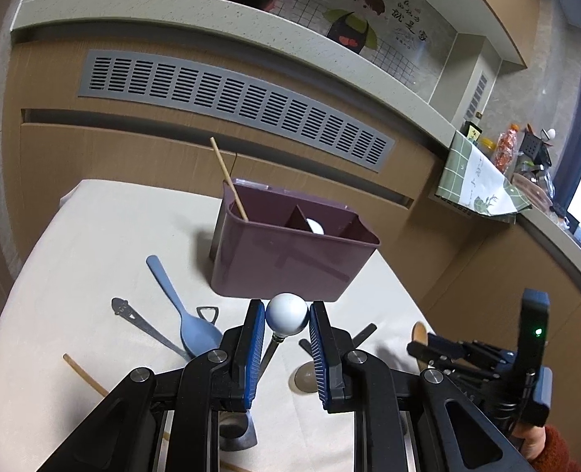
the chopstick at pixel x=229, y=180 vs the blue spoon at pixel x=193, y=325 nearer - the blue spoon
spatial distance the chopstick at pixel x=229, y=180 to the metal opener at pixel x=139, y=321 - 6.8 in
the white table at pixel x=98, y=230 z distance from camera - 10.4 in
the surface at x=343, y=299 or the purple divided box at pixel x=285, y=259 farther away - the surface at x=343, y=299
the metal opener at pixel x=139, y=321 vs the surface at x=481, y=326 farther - the surface at x=481, y=326
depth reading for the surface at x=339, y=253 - 10.9 in
